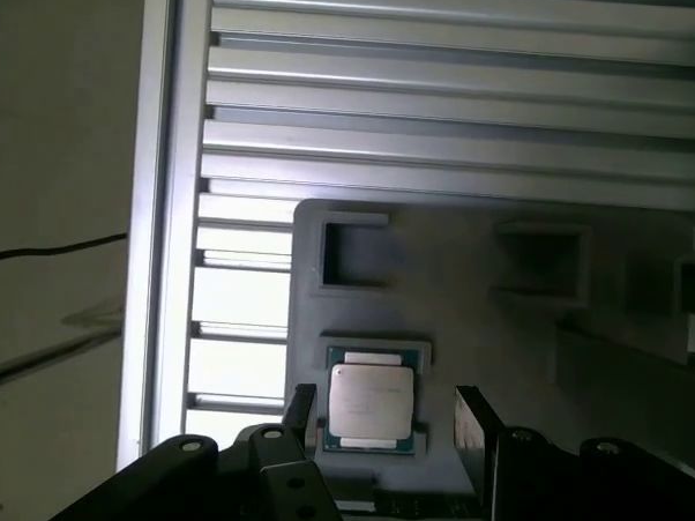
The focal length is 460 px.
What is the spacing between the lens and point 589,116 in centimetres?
24.8

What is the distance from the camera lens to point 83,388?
1093 millimetres

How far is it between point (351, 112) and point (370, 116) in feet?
0.034

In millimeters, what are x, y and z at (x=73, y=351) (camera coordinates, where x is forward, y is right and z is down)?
(1087, -655, 218)

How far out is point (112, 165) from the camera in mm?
1074

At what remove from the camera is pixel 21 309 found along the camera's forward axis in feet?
3.547

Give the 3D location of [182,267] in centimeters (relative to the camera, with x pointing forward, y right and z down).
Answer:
(25.0, -9.0, 0.4)

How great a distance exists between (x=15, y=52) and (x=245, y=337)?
1.218 metres

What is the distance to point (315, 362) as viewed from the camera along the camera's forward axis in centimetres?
24.0

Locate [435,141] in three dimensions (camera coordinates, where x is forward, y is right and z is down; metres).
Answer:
(0.248, 0.048, -0.065)

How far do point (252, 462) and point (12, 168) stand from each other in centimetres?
126.1

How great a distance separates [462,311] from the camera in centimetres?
24.3

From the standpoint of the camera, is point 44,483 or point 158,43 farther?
point 44,483

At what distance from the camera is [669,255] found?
9.62 inches

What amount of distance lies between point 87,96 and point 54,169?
18.8 centimetres

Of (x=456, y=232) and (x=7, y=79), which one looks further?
(x=7, y=79)

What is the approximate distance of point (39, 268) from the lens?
3.538 ft

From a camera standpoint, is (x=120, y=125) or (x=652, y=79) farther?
(x=120, y=125)

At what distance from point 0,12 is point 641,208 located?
4.577 feet

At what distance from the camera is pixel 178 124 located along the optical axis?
249 millimetres

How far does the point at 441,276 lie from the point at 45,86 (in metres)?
1.202
